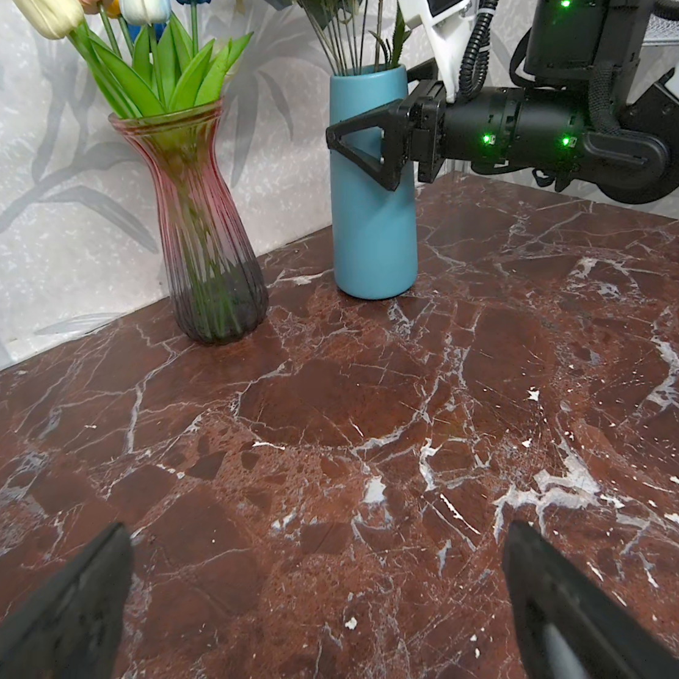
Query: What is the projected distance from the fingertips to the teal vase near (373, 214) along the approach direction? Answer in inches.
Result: 14.2in
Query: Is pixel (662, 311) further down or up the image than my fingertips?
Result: up
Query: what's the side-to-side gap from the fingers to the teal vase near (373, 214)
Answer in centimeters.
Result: 6.4cm right
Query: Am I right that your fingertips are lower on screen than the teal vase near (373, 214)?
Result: yes
